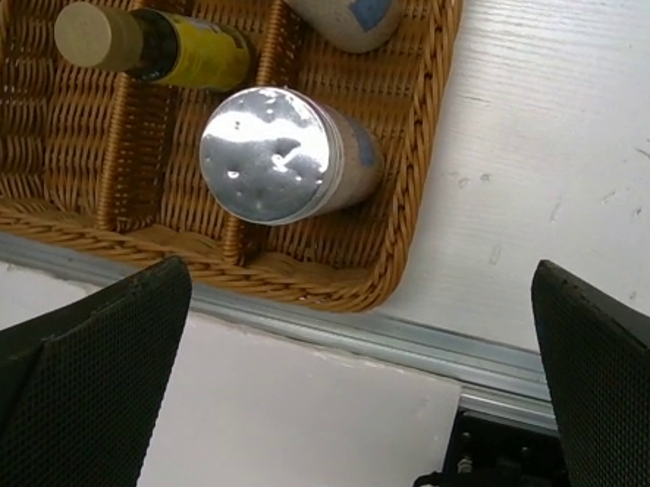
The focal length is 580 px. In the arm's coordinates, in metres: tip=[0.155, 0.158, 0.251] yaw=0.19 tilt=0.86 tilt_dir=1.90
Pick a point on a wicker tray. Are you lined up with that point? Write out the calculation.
Wicker tray: pixel (81, 157)
Going straight down, the gripper lands at: (432, 219)
Error right in the picture ≈ -0.254 m
Error up in the picture ≈ 0.042 m
Picture right, in the arm's axes = (cos(yaw), sin(yaw)) = (cos(0.19), sin(0.19)) = (0.982, 0.189)
Picture up, in the arm's axes = (-sin(yaw), cos(yaw)) = (-0.189, 0.982)
Move = error right × picture right + error up × picture up = -0.254 × (0.982, 0.189) + 0.042 × (-0.189, 0.982) = (-0.257, -0.007) m
Target = tip + move = (0.155, 0.158) + (-0.257, -0.007) = (-0.102, 0.151) m
Length of the move = √((-0.257)² + (-0.007)²) = 0.257 m
Lined up (within 0.02 m)? 0.257 ≥ 0.02, so no
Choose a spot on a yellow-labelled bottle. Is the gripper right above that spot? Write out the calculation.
Yellow-labelled bottle: pixel (159, 47)
Going straight down, the gripper lands at: (432, 219)
Error right in the picture ≈ -0.126 m
Error up in the picture ≈ 0.090 m
Picture right, in the arm's axes = (cos(yaw), sin(yaw)) = (cos(0.19), sin(0.19)) = (0.982, 0.189)
Picture up, in the arm's axes = (-sin(yaw), cos(yaw)) = (-0.189, 0.982)
Move = error right × picture right + error up × picture up = -0.126 × (0.982, 0.189) + 0.090 × (-0.189, 0.982) = (-0.141, 0.065) m
Target = tip + move = (0.155, 0.158) + (-0.141, 0.065) = (0.014, 0.223) m
Length of the move = √((-0.141)² + 0.065²) = 0.155 m
Lined up (within 0.02 m)? 0.155 ≥ 0.02, so no
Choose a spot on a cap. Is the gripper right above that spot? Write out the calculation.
Cap: pixel (94, 35)
Going straight down, the gripper lands at: (432, 219)
Error right in the picture ≈ -0.132 m
Error up in the picture ≈ 0.086 m
Picture right, in the arm's axes = (cos(yaw), sin(yaw)) = (cos(0.19), sin(0.19)) = (0.982, 0.189)
Picture up, in the arm's axes = (-sin(yaw), cos(yaw)) = (-0.189, 0.982)
Move = error right × picture right + error up × picture up = -0.132 × (0.982, 0.189) + 0.086 × (-0.189, 0.982) = (-0.146, 0.060) m
Target = tip + move = (0.155, 0.158) + (-0.146, 0.060) = (0.009, 0.218) m
Length of the move = √((-0.146)² + 0.060²) = 0.158 m
Lined up (within 0.02 m)? 0.158 ≥ 0.02, so no
